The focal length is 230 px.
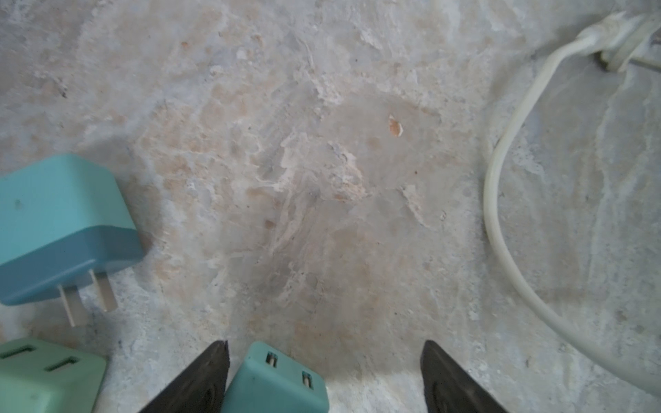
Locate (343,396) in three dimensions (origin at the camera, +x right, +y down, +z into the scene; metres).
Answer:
(0.013, 0.082, 0.117)

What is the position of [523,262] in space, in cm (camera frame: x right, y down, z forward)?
(11.7, 2.1, 13.2)

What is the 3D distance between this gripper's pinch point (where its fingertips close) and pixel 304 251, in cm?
4.6

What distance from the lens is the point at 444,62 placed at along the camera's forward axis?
13.9 centimetres

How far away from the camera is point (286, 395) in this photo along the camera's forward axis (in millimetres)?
88

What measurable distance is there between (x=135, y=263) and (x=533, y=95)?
213 millimetres

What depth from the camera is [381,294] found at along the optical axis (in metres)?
0.123

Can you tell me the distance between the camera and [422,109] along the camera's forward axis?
135 millimetres

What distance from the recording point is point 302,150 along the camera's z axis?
127mm

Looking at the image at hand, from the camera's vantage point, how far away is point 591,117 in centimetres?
14.5

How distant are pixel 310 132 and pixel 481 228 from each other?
0.357 feet

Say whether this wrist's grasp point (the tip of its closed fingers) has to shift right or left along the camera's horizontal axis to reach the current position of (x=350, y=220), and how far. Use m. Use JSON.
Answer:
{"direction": "right", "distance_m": 0.019}

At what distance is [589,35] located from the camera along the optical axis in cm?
13.2

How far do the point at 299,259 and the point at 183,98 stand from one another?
0.332ft

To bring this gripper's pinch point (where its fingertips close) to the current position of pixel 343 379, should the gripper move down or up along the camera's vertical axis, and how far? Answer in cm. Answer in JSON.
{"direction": "down", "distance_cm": 2.4}

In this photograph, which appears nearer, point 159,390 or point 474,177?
point 159,390

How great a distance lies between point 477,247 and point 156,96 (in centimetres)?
19.1

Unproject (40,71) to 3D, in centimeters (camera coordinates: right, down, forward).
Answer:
(-14.1, -7.2, 11.8)

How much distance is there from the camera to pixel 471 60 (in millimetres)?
141

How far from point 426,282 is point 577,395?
4.07 inches

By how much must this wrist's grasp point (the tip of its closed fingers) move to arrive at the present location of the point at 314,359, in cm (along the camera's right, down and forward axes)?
(-0.1, 1.4, 2.3)

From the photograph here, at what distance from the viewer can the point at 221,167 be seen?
122mm

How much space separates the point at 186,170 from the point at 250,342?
3.47 inches
